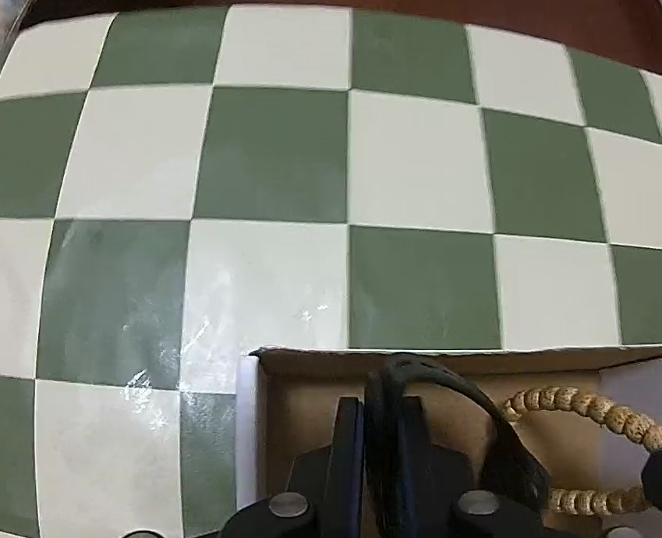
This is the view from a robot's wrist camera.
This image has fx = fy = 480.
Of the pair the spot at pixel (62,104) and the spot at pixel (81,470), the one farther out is the spot at pixel (62,104).
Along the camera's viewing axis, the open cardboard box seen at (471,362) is 19.6 centimeters out.
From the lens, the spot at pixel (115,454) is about 19.3 centimeters away.
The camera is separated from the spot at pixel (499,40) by 28.2 centimeters.
